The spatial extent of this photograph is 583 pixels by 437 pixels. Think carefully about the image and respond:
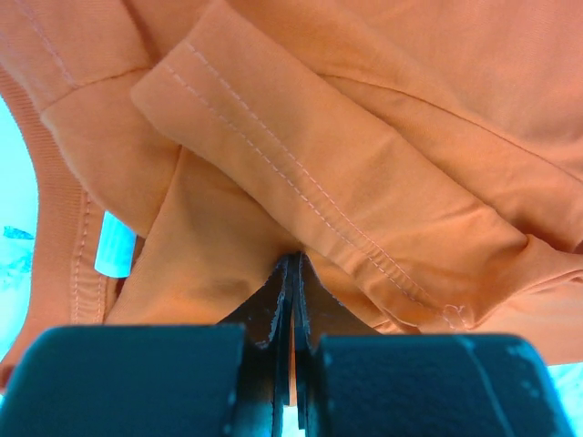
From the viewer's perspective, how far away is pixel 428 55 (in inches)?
4.75

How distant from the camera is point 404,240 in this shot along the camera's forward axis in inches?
5.57

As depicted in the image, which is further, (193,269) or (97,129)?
(193,269)

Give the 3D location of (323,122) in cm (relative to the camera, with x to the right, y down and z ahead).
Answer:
(0.9, -3.1, 11.2)

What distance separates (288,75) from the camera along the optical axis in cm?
10.5

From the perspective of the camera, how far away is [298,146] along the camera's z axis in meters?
0.11

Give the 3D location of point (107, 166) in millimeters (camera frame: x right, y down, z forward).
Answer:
(-59, -17, 110)

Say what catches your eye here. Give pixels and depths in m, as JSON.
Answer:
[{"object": "stitched hem", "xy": [301, 196], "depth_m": 0.120}, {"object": "pale label", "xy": [116, 244], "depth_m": 0.125}]

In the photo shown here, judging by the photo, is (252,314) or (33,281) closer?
(252,314)

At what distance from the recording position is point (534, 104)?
0.439 feet

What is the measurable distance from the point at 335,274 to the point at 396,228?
33 millimetres

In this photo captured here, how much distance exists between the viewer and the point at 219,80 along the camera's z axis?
0.329 ft

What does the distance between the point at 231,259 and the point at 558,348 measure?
209 mm

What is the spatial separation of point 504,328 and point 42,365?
0.702 feet

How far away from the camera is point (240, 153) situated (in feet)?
0.36

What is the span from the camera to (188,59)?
97mm

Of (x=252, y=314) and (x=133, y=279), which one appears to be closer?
(x=252, y=314)

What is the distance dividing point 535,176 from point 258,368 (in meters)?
0.15
